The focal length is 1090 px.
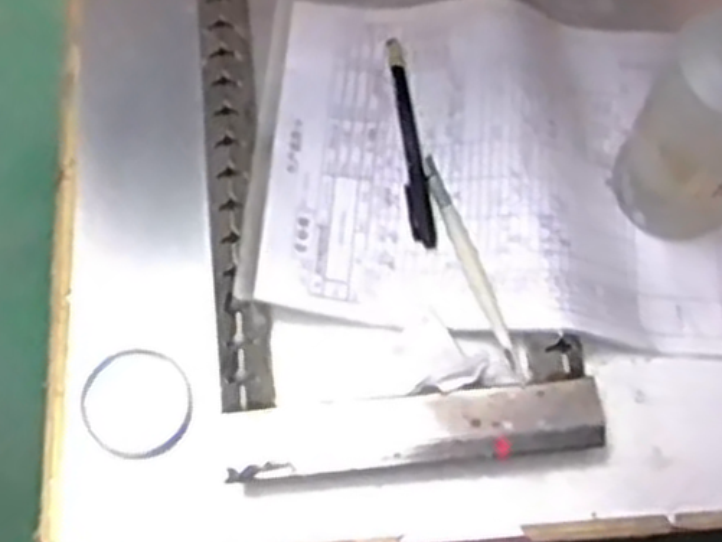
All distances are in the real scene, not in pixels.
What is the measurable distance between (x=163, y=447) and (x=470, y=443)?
6.33 inches

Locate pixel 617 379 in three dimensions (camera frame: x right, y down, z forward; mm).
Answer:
(142, 60, 603)

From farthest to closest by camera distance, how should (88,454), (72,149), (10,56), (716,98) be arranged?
(10,56) > (72,149) > (88,454) > (716,98)

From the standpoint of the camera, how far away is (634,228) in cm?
63.5

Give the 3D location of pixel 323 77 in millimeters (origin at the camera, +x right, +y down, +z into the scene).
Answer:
(-23, -118, 662)

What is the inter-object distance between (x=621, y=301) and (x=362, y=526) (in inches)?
7.48

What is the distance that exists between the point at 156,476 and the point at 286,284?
12.2 cm

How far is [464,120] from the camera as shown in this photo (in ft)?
2.103

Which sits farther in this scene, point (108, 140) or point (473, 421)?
point (108, 140)

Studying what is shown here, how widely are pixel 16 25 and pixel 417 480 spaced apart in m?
0.870

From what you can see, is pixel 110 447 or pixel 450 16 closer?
pixel 110 447

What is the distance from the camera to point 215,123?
0.628 m

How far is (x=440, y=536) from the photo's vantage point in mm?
567

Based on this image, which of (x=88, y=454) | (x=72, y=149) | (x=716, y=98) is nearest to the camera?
(x=716, y=98)

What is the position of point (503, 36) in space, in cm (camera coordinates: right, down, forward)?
(8.6, -14.1, 65.1)

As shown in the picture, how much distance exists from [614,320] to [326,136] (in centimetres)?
19.7

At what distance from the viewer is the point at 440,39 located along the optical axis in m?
0.663

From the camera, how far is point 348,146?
2.105 ft

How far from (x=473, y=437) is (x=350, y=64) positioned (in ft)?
0.812

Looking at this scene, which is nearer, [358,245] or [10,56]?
[358,245]

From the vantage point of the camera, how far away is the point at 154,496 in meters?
0.570

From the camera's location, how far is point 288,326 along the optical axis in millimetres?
615

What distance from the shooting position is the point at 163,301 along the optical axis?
60.5 cm
